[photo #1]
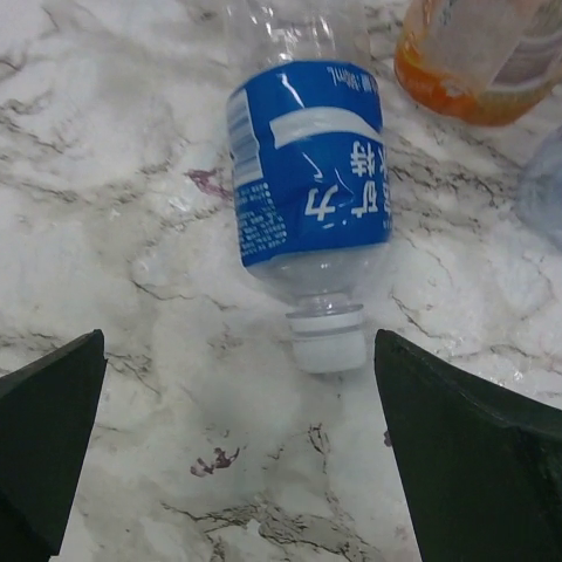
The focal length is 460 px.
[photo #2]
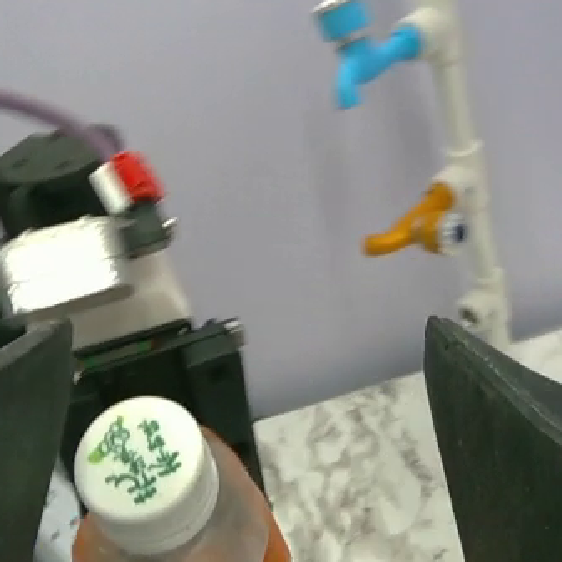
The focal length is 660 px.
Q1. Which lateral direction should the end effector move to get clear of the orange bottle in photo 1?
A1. Left.

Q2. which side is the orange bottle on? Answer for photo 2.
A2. Left.

